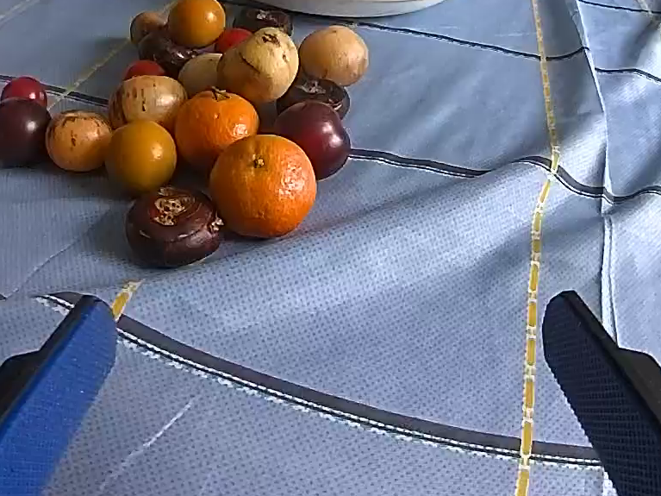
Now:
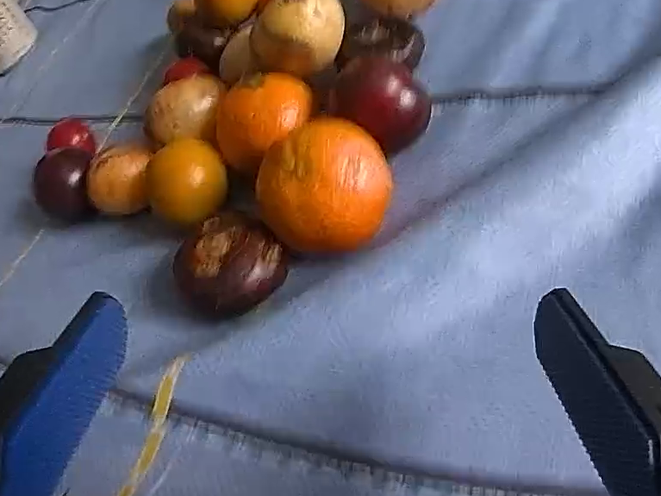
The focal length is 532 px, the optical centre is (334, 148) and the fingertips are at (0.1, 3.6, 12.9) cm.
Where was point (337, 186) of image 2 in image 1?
[283, 182]
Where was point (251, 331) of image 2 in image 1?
[192, 275]
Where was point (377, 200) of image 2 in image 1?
[306, 203]
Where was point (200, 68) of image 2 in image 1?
[162, 72]
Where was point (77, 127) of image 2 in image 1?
[33, 86]
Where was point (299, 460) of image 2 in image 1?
[225, 375]
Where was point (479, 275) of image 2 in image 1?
[372, 273]
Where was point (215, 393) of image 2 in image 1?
[160, 315]
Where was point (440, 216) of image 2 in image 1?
[347, 227]
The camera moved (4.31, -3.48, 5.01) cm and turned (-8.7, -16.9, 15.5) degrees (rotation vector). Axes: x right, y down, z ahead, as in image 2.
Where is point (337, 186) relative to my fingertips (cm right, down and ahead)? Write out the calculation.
In image 1: (283, 182)
Lens distortion: small
With the camera's turn undone = (283, 182) rotated by (8.7, 16.9, -15.5) degrees = (440, 92)
Shift in x = 440 − 337 = 103 px
Pixels from centre = 440 − 334 = 106 px
Depth = (focal length × move right − pixels from centre × move ahead) ÷ shift = (532 × 4.31 − 106 × 5.01) ÷ 103 = (2292.92 − 531.06) ÷ 103 = 1761.86 ÷ 103 = 17.1 cm
Right of the camera = (x − centre x) × depth ÷ focal length = (337 − 334) × 17.1 ÷ 532 = 0.1 cm
Down from the camera = (y − centre y) × depth ÷ focal length = (186 − 148) × 17.1 ÷ 532 = 1.2 cm
Offset = (right, down, depth) − fingertips = (0.1, 1.2, 17.1) − (0.1, 3.6, 12.9) = (0.0, -2.4, 4.2) cm
Between the fingers? no
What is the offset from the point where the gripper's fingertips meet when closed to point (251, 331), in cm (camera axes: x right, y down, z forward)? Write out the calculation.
In image 1: (192, 275)
Lens distortion: small
With the camera's turn undone = (192, 275) rotated by (8.7, 16.9, -15.5) degrees = (378, 201)
Shift in y = 201 − 331 = -130 px
Pixels from centre = 201 − 148 = 53 px
Depth = (focal length × move down − pixels from centre × move ahead) ÷ shift = (532 × (-3.48) − 53 × 5.01) ÷ (-130) = (-1851.36 − 265.53) ÷ (-130) = -2116.89 ÷ (-130) = 16.3 cm
Right of the camera ≈ -2.7 cm
Down from the camera ≈ 5.9 cm
Offset = (right, down, depth) − fingertips = (-2.7, 5.9, 16.3) − (0.1, 3.6, 12.9) = (-2.8, 2.3, 3.4) cm
Between the fingers? no
